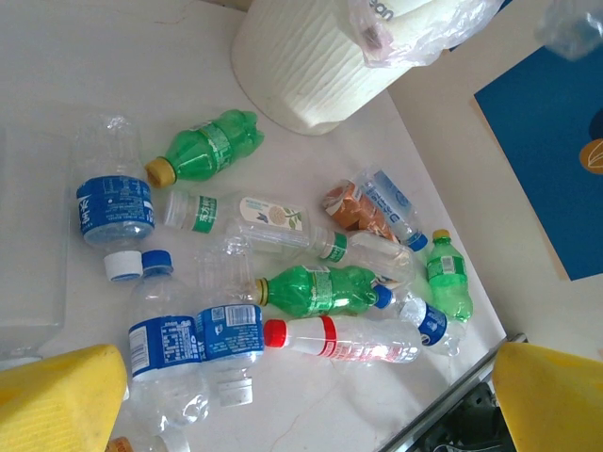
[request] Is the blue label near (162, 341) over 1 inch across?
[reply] yes
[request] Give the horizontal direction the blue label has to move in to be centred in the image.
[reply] right
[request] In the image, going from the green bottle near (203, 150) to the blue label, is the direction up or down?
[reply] down
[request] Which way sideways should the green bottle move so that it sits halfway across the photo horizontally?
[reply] right
